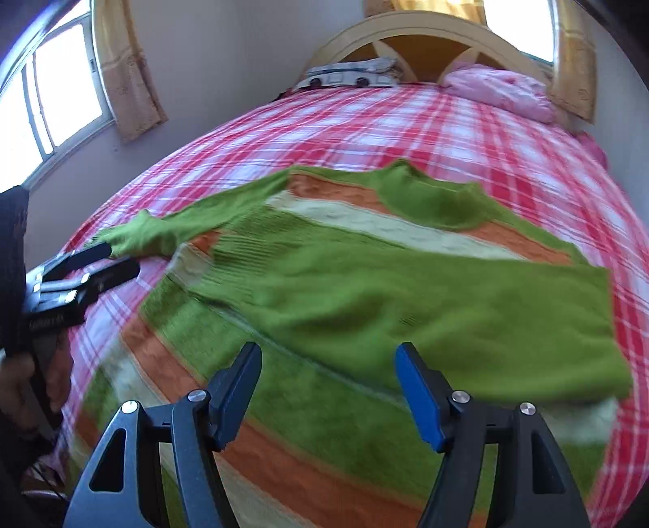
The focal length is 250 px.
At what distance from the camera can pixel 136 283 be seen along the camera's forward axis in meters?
0.25

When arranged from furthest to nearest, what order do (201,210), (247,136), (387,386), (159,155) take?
(159,155) → (247,136) → (201,210) → (387,386)

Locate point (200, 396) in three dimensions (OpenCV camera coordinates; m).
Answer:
(-0.042, 0.039, 0.069)

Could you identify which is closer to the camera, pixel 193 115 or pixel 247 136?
pixel 247 136

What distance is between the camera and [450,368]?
0.13 metres

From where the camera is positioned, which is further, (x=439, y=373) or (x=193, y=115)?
(x=193, y=115)

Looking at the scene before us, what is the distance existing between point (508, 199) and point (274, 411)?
1.110ft

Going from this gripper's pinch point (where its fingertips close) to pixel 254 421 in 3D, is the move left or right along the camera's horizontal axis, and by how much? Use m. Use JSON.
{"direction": "left", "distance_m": 0.045}

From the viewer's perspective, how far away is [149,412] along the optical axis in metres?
0.06

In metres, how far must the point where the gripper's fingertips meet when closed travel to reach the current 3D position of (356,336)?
0.03

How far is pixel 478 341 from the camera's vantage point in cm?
13.1

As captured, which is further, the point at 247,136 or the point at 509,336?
the point at 247,136

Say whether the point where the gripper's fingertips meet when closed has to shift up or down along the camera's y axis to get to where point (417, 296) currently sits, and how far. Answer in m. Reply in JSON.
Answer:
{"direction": "up", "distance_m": 0.025}

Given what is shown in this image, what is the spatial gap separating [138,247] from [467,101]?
1151 mm

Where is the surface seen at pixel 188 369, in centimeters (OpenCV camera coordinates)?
(-10.5, 6.7, 15.8)

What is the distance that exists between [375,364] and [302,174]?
0.25m

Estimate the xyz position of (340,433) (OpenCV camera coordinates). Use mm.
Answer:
(8, 84, 119)

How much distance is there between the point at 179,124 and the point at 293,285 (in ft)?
5.52

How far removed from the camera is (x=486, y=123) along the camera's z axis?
0.47m

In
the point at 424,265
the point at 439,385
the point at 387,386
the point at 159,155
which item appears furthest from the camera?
the point at 159,155

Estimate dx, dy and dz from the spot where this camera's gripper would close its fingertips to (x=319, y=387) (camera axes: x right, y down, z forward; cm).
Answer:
(-0.5, 2.7, 0.9)

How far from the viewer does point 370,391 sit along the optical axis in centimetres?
13.1

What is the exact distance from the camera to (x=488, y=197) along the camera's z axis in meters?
0.23

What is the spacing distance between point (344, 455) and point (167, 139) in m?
1.75

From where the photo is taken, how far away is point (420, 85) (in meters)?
0.98

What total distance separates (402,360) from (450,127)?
56.8 cm

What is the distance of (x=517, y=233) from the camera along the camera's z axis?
199mm
